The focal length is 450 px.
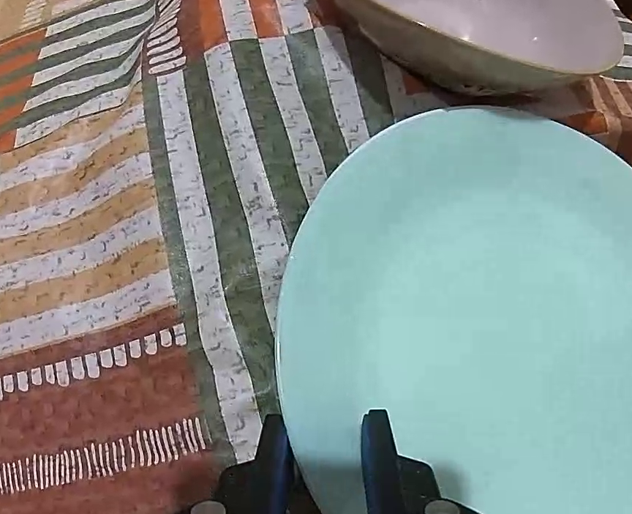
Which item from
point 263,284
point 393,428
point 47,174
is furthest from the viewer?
point 47,174

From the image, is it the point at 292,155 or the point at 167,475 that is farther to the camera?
the point at 292,155

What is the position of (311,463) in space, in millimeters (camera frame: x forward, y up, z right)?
(106, -52, -2)

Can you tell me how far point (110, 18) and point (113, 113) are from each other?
9.4 cm

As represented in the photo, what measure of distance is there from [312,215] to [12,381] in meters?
0.125

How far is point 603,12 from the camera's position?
17.2cm

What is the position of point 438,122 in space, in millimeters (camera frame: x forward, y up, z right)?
(157, 50, 44)

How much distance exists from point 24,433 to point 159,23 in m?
0.184

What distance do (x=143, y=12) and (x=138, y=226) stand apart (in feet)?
0.487

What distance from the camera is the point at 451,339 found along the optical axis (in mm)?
139

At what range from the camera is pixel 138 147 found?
0.163 m

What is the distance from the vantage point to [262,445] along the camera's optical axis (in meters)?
0.097

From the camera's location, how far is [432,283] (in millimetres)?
144

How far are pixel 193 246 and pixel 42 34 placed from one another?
0.196 m

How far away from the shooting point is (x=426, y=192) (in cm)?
15.2

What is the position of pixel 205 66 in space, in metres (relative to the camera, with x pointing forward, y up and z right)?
(0.167, 0.078, -0.045)

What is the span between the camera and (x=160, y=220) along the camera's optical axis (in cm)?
15.4

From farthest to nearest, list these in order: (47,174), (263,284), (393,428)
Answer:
1. (47,174)
2. (263,284)
3. (393,428)

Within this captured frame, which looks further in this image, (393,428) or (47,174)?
(47,174)

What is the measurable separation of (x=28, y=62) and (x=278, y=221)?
7.50 inches

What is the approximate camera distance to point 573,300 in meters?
0.148

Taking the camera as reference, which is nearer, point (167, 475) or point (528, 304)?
point (167, 475)

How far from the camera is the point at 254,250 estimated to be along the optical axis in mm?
149
